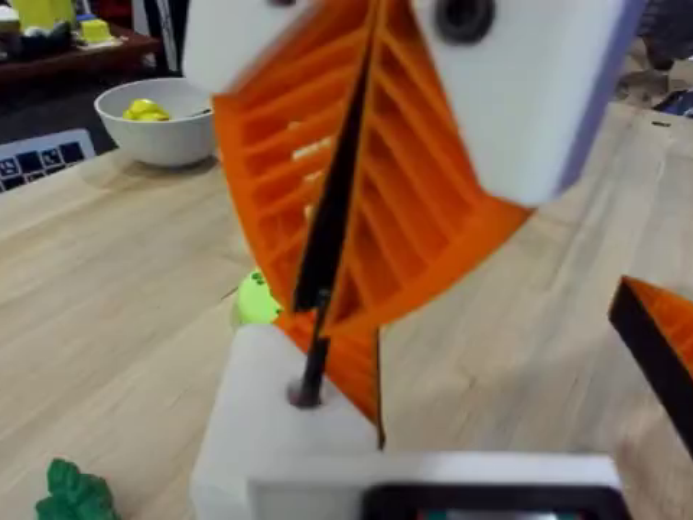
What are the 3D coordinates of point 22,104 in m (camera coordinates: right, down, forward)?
(-1.998, -0.959, 3.364)

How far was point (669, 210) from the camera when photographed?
1.889 ft

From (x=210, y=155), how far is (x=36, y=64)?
3.211 ft

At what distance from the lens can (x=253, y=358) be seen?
0.116m

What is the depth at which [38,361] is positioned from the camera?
0.387m

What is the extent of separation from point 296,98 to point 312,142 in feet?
0.038

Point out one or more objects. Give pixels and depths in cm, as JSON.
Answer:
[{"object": "white holder", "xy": [269, 419], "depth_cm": 10.4}]

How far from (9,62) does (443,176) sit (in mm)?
1543

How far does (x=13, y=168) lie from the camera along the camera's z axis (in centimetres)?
141.4

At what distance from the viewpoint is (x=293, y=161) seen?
14.4 centimetres

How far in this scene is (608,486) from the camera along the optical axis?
9.2 cm

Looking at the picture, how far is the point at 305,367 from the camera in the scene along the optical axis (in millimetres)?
111

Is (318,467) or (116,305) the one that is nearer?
(318,467)

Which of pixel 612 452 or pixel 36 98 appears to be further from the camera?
pixel 36 98

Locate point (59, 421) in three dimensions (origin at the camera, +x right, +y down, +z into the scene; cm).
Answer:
(-18.3, 10.3, 34.5)

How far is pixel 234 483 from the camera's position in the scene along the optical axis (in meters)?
0.109

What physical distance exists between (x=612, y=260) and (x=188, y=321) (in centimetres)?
39.0

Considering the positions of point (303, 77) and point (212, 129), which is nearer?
point (303, 77)
